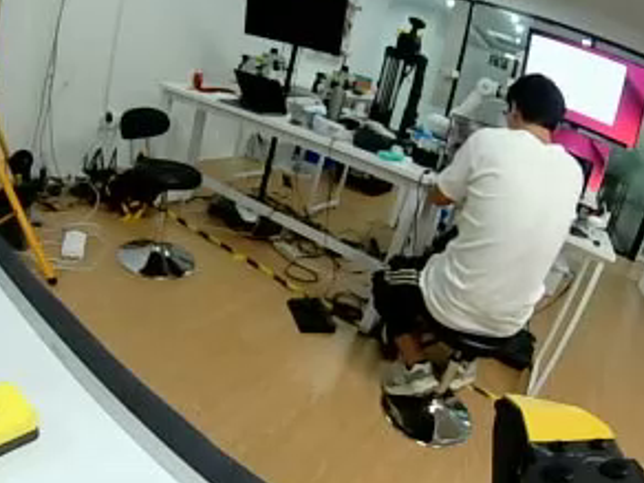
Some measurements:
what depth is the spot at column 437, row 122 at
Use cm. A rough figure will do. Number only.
345
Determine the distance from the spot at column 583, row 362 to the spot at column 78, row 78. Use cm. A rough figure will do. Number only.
345
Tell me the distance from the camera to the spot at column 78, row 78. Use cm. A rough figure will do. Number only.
242
